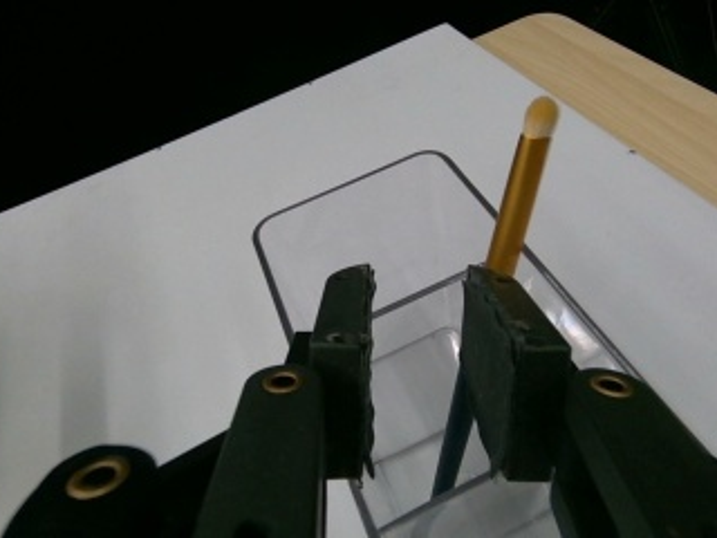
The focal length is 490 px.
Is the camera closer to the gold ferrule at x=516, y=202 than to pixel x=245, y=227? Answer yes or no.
Yes
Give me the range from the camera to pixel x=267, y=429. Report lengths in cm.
Somewhere near 6.0 cm.
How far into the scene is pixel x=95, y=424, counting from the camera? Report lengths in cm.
The depth is 23.3 cm.
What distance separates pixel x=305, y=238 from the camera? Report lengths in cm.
Roughly 14.7 cm.
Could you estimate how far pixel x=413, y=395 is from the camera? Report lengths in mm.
Somewhere near 205 mm.
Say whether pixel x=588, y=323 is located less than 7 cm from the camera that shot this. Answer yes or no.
No
